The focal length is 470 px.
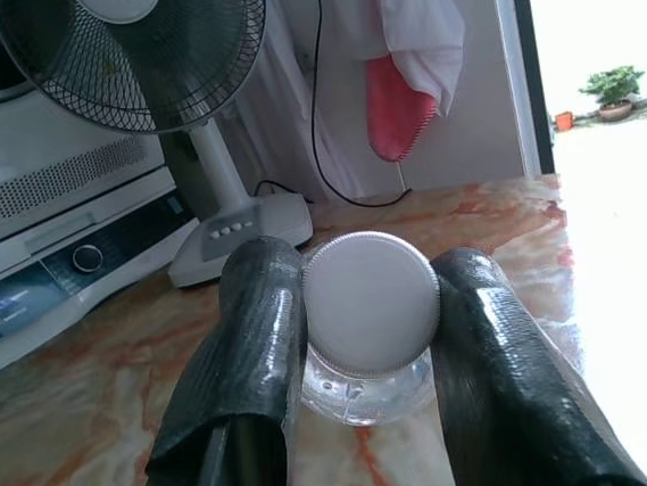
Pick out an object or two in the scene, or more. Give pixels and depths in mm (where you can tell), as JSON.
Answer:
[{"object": "white appliance", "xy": [47, 208], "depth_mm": 749}, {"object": "clear bottle", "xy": [367, 370]}, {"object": "red-and-white cloth", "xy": [405, 72], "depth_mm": 683}]

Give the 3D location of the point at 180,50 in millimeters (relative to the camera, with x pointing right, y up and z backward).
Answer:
(-181, 243, -585)

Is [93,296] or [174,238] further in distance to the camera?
[174,238]

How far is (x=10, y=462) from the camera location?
0.434 metres

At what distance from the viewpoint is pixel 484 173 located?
76.4 centimetres

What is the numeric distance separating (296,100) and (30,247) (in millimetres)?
484

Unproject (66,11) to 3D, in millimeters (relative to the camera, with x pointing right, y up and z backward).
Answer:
(-294, 265, -532)

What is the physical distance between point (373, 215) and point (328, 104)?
0.790 ft

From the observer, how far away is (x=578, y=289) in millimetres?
379

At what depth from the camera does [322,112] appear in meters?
0.823

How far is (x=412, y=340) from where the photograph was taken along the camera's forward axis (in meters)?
0.088

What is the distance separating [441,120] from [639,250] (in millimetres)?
420

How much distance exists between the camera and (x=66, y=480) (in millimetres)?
383

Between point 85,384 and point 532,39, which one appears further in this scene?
point 532,39

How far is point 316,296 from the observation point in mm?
91

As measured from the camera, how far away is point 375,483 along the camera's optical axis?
281 millimetres

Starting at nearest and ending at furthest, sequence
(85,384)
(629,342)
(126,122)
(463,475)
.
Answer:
(463,475), (629,342), (85,384), (126,122)

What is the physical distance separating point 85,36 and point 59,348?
0.402 meters
